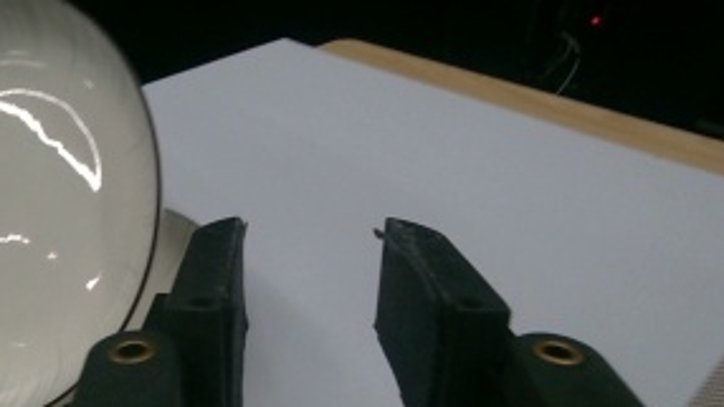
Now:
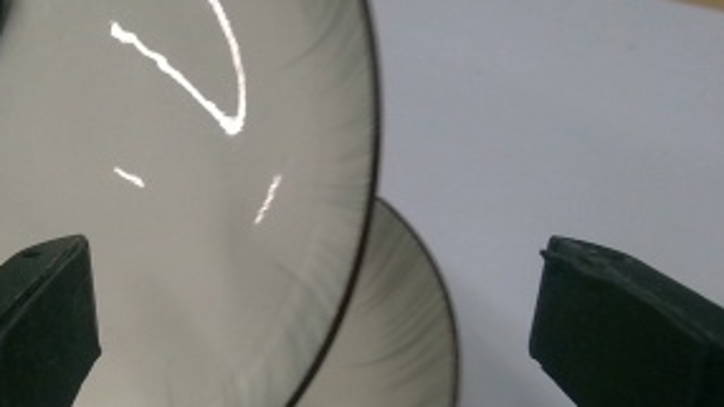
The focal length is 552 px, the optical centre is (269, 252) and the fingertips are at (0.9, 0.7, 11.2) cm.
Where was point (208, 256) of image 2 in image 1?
[81, 257]
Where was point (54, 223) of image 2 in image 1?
out of view
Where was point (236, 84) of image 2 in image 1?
[95, 162]
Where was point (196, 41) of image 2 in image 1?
[74, 139]
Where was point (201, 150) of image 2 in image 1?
[78, 198]
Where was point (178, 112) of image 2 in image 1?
[65, 177]
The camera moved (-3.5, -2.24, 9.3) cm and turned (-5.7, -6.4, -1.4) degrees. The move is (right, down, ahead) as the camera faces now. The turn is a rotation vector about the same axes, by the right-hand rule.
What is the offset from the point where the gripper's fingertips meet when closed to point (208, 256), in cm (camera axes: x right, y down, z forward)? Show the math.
In image 1: (81, 257)
Lens distortion: small
With the camera's turn undone = (81, 257) rotated by (5.7, 6.4, 1.4) degrees = (148, 199)
Disparity in x = 148 - 208 = -60 px
Pixels from centre = 148 - 269 = -121 px
Depth = (focal length * move right - pixels from centre * move ahead) / disparity = (552 * (-3.5) - (-121) * 9.3) / (-60) = (-1932 - (-1125.3)) / (-60) = -806.7 / (-60) = 13.4 cm
Right of the camera = (x - centre x) * depth / focal length = (208 - 269) * 13.4 / 552 = -1.5 cm
Down from the camera = (y - centre y) * depth / focal length = (256 - 252) * 13.4 / 552 = 0.1 cm
From the fingertips = (right, down, depth) - fingertips = (-1.5, 0.1, 13.4) - (0.9, 0.7, 11.2) = (-2.4, -0.6, 2.2) cm
If I closed now, would that point be between the fingertips? no
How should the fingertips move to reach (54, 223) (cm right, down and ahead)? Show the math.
In image 1: out of view, so can't triangulate
Depth by eye ~ 16.5 cm
Right of the camera = (x - centre x) * depth / focal length = (54 - 269) * 16.5 / 552 = -6.4 cm
Down from the camera = (y - centre y) * depth / focal length = (223 - 252) * 16.5 / 552 = -0.9 cm
From the fingertips = (right, down, depth) - fingertips = (-6.4, -0.9, 16.5) - (0.9, 0.7, 11.2) = (-7.3, -1.6, 5.3) cm
If I closed now, would that point be between the fingertips? no
